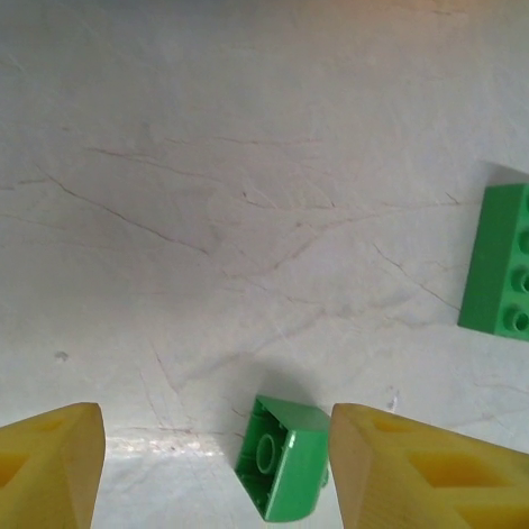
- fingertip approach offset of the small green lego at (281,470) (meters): 0.029
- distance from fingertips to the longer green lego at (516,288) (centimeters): 14.9
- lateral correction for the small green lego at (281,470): right
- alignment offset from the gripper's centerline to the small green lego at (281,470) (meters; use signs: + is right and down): (0.021, 0.050)
